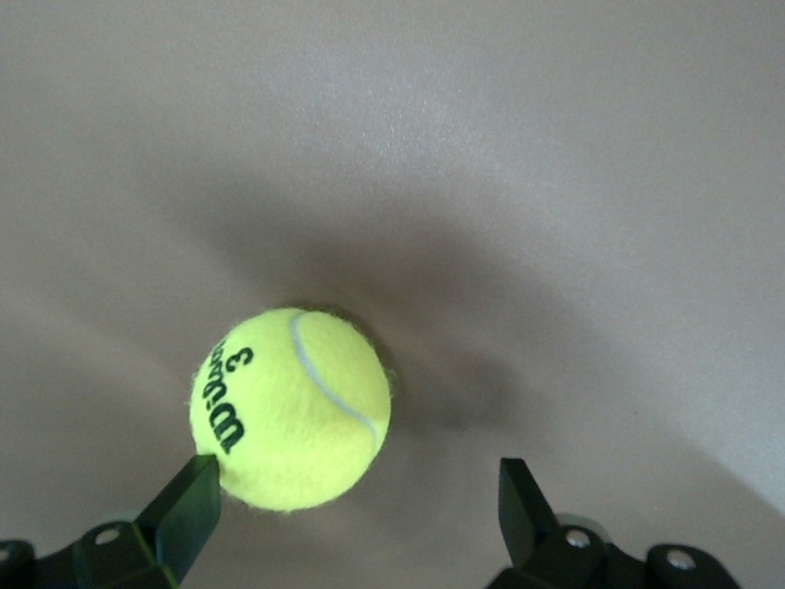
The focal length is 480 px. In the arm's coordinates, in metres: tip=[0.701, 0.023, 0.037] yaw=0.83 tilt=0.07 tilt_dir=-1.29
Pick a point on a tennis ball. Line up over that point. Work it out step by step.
Tennis ball: pixel (290, 398)
Going straight down, the gripper lands at: (364, 469)
Offset right in the image ≈ -0.020 m
Offset up in the image ≈ 0.033 m
Image right, in the arm's axes = (cos(yaw), sin(yaw)) = (cos(0.83), sin(0.83)) = (0.675, 0.738)
Image up, in the arm's axes = (-sin(yaw), cos(yaw)) = (-0.738, 0.675)
Move = offset right · image right + offset up · image up = -0.020 · (0.675, 0.738) + 0.033 · (-0.738, 0.675) = (-0.038, 0.008) m
Target = tip + move = (0.701, 0.023) + (-0.038, 0.008) = (0.663, 0.031) m
Length of the move = √((-0.038)² + 0.008²) = 0.039 m
Lined up to begin with (within 0.02 m)? 0.039 ≥ 0.02, so no
